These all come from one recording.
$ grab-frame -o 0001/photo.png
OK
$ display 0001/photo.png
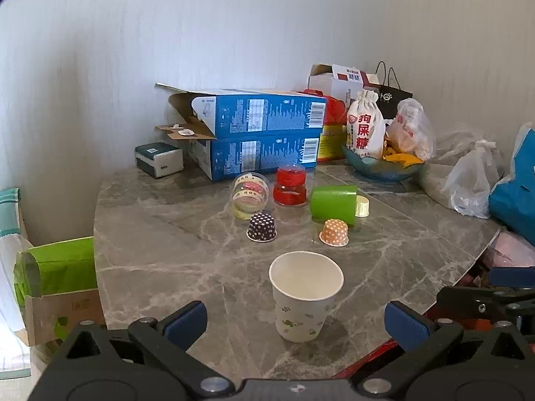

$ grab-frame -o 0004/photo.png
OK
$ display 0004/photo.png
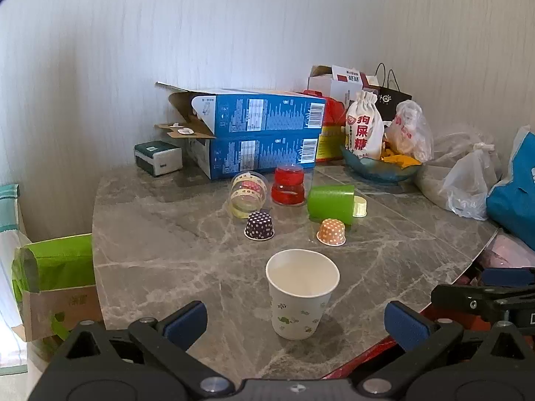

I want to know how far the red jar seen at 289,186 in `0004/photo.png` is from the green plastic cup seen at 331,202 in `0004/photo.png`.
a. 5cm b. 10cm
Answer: b
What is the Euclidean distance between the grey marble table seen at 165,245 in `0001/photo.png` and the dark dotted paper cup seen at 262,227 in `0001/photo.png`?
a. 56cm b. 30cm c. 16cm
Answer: c
